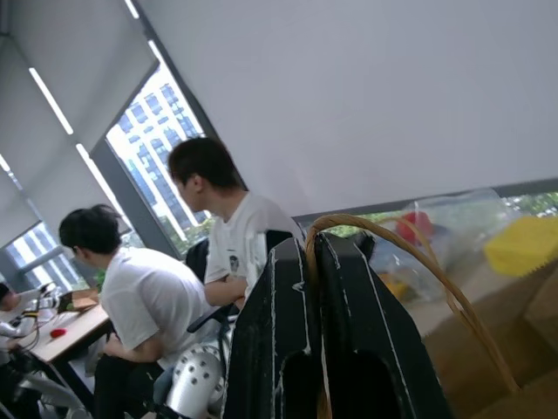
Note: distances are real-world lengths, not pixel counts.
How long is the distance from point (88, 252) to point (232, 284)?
490mm

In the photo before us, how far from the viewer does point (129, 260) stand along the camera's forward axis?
1084 millimetres

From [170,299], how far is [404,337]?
109.8cm

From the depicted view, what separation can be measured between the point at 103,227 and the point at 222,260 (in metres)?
0.418

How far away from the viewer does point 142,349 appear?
3.408ft

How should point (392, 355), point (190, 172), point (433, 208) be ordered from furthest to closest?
point (190, 172) > point (433, 208) > point (392, 355)

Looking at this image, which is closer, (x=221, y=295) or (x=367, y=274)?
(x=367, y=274)

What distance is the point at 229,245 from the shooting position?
99.9 centimetres

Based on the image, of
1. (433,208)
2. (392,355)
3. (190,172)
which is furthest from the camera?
(190,172)

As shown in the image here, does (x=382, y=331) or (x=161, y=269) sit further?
(x=161, y=269)

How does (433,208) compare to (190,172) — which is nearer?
(433,208)

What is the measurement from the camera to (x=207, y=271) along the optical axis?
1.084 metres

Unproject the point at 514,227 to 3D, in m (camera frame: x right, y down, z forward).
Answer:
(0.344, 0.026, 0.486)

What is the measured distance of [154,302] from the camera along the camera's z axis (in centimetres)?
105.4

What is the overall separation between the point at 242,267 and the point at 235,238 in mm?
84

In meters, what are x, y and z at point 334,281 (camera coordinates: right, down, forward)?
(0.013, 0.015, 0.073)

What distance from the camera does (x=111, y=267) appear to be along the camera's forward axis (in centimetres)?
108.3

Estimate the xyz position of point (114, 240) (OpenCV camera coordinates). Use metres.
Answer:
(-0.527, 0.104, 1.128)

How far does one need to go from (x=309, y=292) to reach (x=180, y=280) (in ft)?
3.622

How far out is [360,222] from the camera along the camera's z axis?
0.345 ft

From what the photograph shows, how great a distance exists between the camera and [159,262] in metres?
1.124

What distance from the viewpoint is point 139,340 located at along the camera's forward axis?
3.380ft

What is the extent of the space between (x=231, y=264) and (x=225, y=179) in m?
0.247
